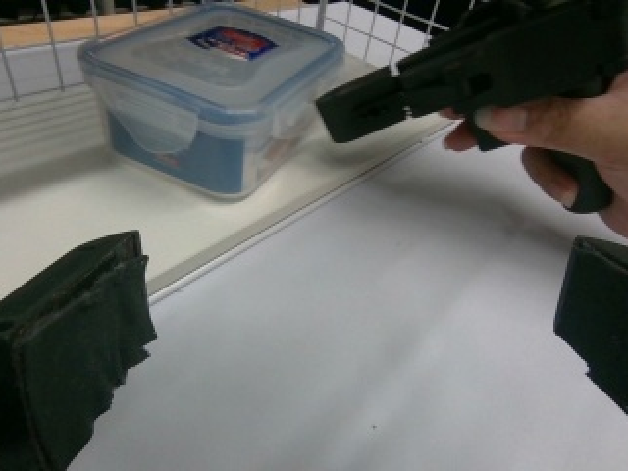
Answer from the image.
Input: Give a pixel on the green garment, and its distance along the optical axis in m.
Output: There isn't a green garment in this view.
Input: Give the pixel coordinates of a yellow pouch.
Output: I don't see any yellow pouch in this image.
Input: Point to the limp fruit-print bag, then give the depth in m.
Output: I can't find the limp fruit-print bag in this picture.
